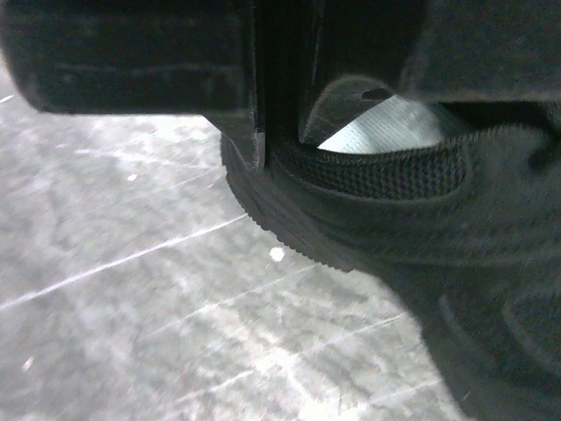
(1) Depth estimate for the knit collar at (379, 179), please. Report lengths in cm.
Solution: 11.4 centimetres
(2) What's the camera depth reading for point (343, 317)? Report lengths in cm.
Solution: 17.4 centimetres
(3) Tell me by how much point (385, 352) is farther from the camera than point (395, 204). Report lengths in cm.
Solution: 5.1 centimetres
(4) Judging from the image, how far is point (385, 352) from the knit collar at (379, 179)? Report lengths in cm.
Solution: 8.9 centimetres
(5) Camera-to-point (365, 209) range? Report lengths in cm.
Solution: 11.8 centimetres
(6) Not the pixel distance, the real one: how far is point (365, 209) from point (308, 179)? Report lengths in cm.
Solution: 2.0 centimetres
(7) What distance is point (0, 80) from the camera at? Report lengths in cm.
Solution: 26.6 centimetres
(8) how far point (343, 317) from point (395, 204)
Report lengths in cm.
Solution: 7.7 centimetres
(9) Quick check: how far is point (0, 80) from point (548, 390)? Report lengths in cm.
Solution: 36.8 centimetres
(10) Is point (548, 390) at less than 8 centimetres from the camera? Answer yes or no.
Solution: No
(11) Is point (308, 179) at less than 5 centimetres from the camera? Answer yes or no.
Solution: No
